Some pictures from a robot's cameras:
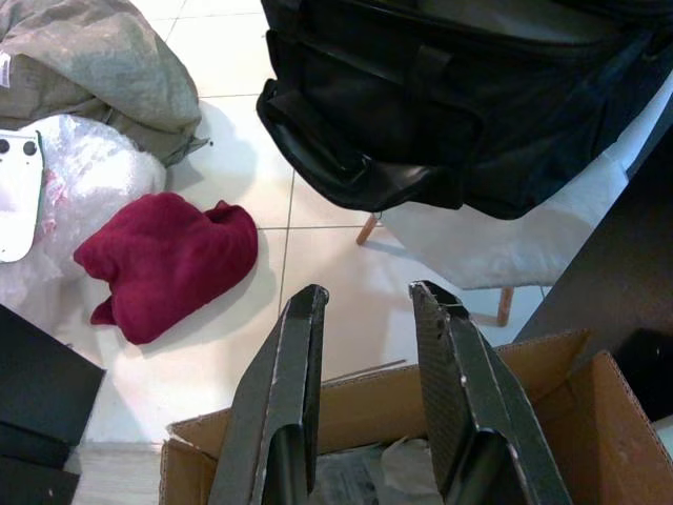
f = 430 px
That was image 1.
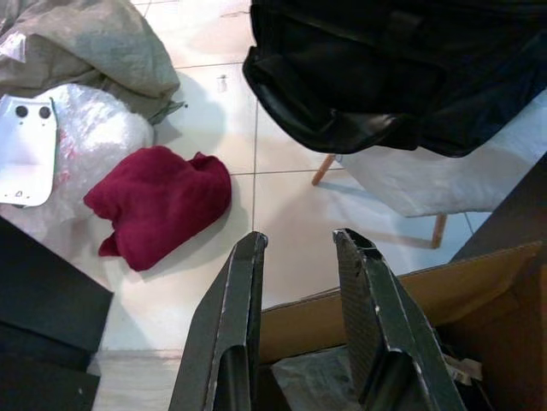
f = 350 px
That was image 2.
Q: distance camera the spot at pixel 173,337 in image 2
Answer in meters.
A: 0.775
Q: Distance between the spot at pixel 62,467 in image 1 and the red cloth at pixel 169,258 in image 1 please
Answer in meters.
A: 0.395
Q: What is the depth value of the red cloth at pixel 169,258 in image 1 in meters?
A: 0.827
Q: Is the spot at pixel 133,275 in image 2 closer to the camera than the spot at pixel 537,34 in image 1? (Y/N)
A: N
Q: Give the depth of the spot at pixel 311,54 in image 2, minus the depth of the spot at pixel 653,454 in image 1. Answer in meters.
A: 0.147
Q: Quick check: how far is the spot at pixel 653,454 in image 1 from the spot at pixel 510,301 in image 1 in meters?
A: 0.452
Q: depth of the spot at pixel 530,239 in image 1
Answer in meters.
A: 0.582
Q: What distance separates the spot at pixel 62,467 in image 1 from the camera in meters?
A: 0.727
